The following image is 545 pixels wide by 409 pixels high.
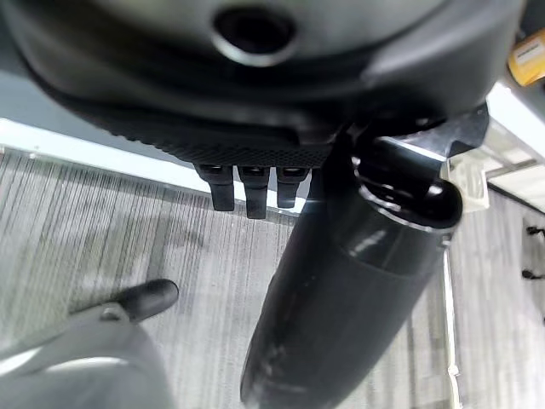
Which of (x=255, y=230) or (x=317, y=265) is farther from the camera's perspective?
(x=255, y=230)

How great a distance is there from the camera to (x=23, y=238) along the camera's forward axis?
1.530 ft

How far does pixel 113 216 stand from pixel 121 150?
18.4 centimetres

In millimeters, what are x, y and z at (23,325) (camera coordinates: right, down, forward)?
(-452, 192, 447)

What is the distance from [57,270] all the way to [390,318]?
615 mm

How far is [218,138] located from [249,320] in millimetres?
622

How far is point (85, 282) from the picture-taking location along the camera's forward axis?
0.49 meters

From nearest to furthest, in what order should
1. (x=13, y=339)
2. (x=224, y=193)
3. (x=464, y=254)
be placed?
(x=224, y=193) < (x=13, y=339) < (x=464, y=254)

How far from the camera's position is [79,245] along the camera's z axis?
500 mm

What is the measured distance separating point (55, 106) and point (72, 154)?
74 mm

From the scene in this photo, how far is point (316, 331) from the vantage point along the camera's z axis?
2.58 inches

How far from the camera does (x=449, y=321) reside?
0.91 meters

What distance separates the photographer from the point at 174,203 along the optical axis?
584mm

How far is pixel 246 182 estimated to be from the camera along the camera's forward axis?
0.15 metres

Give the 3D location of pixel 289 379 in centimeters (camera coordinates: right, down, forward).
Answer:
(0.2, 4.7, 7.4)

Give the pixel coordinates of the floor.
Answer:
(103, 248)

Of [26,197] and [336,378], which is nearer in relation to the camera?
[336,378]

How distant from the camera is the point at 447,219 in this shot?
5.4cm
